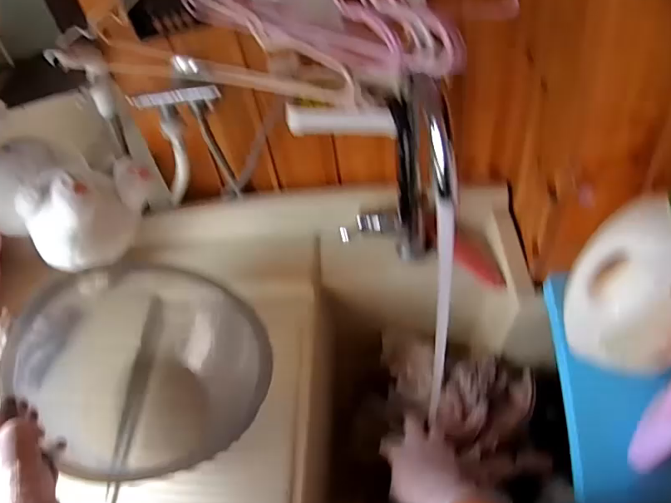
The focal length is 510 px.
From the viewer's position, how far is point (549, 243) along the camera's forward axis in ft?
2.049

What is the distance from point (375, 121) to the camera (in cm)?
59.2

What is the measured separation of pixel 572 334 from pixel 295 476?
36.4 cm

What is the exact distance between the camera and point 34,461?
1.278ft

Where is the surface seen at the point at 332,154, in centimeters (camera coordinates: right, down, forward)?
(-0.2, -14.6, 76.2)

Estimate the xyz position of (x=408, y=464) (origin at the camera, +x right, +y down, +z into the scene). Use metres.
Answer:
(0.094, 0.248, 0.567)

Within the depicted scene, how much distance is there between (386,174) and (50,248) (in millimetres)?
517

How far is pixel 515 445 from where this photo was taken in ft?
2.177

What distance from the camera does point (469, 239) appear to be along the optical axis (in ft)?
2.644

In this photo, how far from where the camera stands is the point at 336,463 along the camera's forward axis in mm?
712

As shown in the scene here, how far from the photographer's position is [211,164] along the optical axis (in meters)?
0.752

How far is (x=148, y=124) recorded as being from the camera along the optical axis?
0.732 metres

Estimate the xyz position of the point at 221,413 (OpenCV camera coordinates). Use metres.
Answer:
(-0.133, 0.190, 0.571)

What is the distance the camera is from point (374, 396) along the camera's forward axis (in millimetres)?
758
